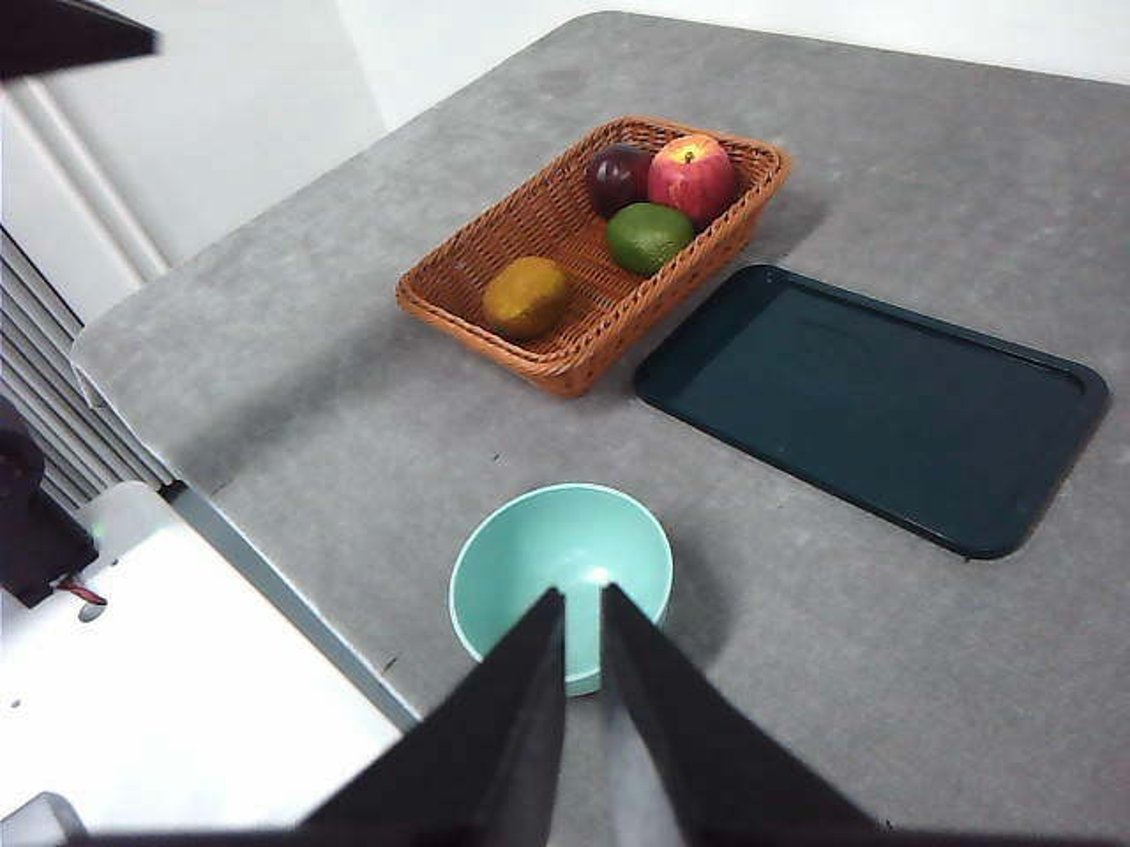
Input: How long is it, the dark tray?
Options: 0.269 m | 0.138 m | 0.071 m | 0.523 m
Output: 0.269 m
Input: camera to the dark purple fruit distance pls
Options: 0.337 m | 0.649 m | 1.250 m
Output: 0.649 m
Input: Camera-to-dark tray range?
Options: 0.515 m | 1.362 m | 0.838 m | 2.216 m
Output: 0.515 m
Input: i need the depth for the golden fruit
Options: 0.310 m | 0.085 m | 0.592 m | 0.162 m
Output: 0.592 m
